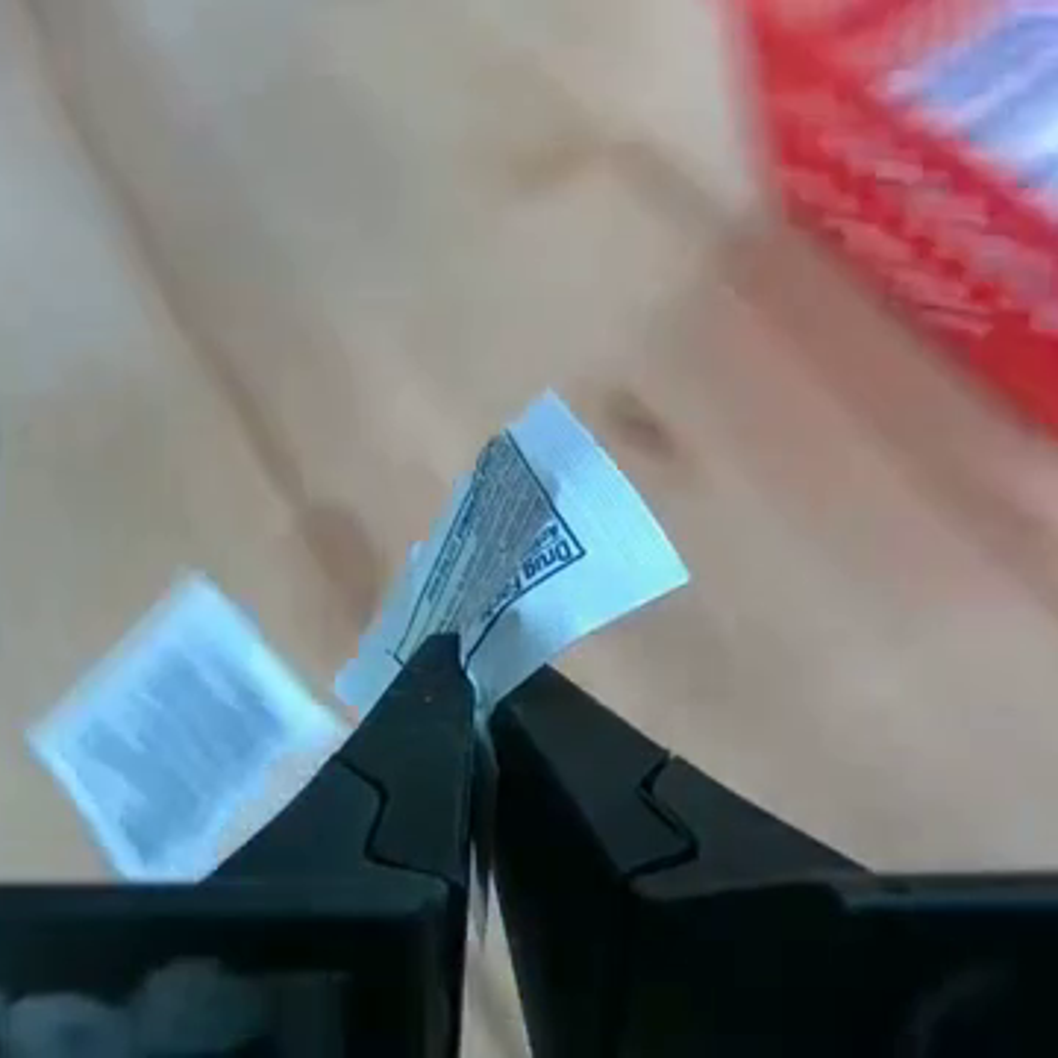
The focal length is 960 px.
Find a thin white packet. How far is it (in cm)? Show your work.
Position in the image: (186, 739)
Opposite edges: (88, 825), (275, 655)
Apparent size = sqrt((275 - 88)**2 + (825 - 655)**2) = 253 px
Real size ~ 5.0 cm
Depth = focal length * real size / apparent size = 960 * 5.0 / 253 = 19.0 cm
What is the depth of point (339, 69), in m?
0.27
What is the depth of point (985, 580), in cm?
17.1
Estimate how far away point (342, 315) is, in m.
0.23
